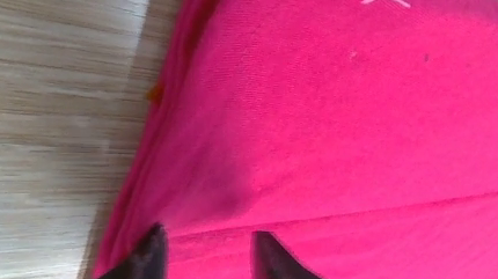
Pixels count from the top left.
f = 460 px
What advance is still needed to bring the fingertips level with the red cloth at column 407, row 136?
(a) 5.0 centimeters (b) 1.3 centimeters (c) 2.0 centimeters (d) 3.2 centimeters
a
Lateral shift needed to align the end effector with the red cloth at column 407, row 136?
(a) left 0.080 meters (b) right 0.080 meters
b
